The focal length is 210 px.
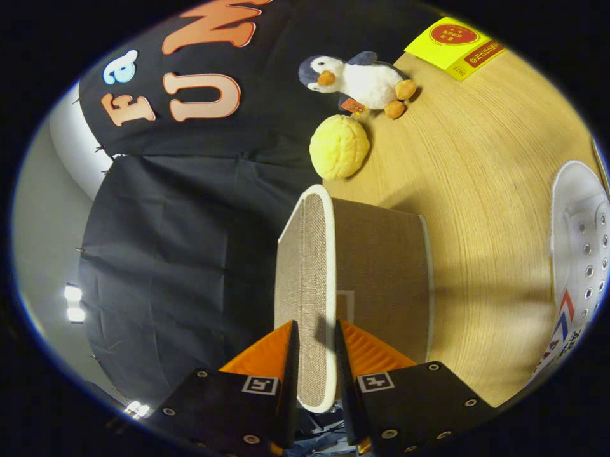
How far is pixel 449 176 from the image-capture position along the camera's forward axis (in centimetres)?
22.5

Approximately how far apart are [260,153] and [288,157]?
149 millimetres

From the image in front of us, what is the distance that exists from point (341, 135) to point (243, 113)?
1.885ft

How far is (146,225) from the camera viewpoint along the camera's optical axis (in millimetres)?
876

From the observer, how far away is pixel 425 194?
269 millimetres

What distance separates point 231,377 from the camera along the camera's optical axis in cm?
6.2

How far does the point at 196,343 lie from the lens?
76.1 cm

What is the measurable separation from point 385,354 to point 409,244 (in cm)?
17.4

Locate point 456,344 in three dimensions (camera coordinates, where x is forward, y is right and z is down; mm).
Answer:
(161, 181, 158)

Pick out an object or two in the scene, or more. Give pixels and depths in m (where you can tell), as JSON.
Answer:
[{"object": "white shoe", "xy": [582, 254]}, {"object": "wooden table", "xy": [490, 190]}, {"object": "storage box", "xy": [382, 279]}, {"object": "yellow bumpy ball", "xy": [339, 147], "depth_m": 0.398}, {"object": "yellow card", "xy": [453, 46]}]

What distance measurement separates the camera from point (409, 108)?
0.952 feet

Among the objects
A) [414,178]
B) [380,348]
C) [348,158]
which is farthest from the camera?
[348,158]

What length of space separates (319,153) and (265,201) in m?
0.691

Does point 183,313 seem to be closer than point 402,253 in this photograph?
No

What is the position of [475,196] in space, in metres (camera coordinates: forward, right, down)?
(0.184, 0.201, -0.047)

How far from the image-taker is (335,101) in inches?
24.83

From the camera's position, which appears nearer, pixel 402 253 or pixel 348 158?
pixel 402 253

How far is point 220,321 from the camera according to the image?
0.840 meters
